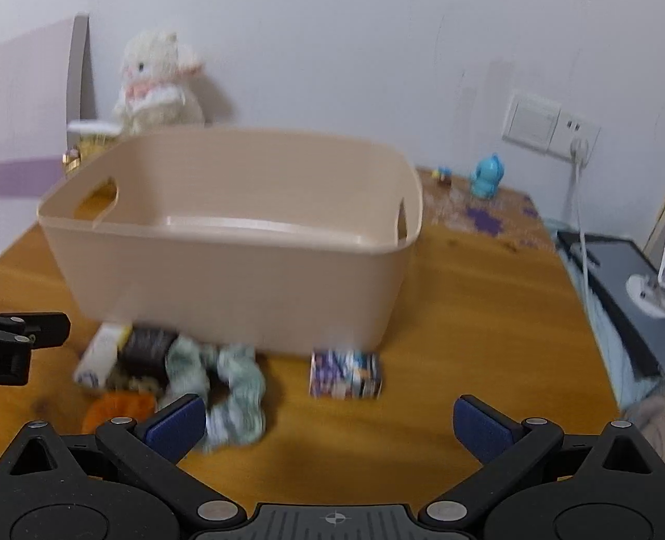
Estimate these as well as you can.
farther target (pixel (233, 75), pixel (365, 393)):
pixel (233, 75)
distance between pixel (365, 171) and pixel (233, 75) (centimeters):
37.2
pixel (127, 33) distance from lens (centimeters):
54.3
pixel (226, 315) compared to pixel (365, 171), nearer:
pixel (226, 315)
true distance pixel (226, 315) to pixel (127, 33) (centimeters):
63.4
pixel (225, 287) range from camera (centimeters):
23.5
